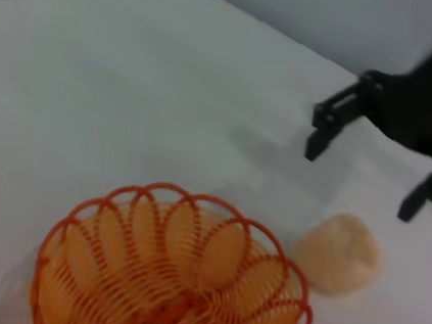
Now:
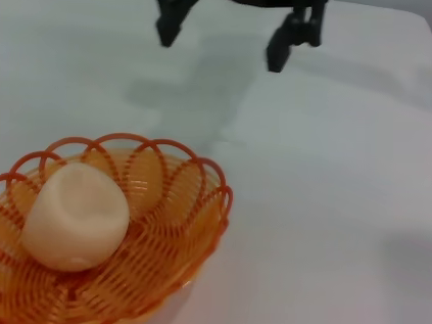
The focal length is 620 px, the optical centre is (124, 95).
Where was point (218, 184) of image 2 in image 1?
[297, 296]
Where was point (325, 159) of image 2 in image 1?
[396, 299]
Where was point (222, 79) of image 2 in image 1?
[315, 168]
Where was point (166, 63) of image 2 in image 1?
[265, 129]
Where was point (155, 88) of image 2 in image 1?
[248, 151]
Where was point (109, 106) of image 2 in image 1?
[200, 153]
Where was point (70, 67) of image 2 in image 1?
[174, 97]
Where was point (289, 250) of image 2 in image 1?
out of view
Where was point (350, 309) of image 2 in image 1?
out of view
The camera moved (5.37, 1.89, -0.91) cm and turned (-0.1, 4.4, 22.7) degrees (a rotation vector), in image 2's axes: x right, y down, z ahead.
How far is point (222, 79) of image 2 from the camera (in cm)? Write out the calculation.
In image 1: (315, 168)
Lens distortion: small
With the camera's turn undone = (315, 168) rotated by (0.1, -4.4, -22.7) degrees = (278, 97)
Parallax in x = 278 - 222 = 56 px
Pixels from centre = 278 - 124 = 154 px
Depth = (focal length · move right - pixels from centre · move ahead) / parallax = (620 · 5.37 - 154 · (-0.91)) / 56 = (3329.4 - (-140.14)) / 56 = 3469.54 / 56 = 62.0 cm
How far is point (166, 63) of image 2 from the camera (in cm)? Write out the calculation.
In image 1: (265, 129)
Lens distortion: small
With the camera's turn undone = (265, 129) rotated by (0.1, -4.4, -22.7) degrees = (219, 80)
Parallax in x = 219 - 166 = 53 px
Pixels from centre = 219 - 124 = 95 px
Depth = (focal length · move right - pixels from centre · move ahead) / parallax = (620 · 5.37 - 95 · (-0.91)) / 53 = (3329.4 - (-86.45)) / 53 = 3415.85 / 53 = 64.5 cm
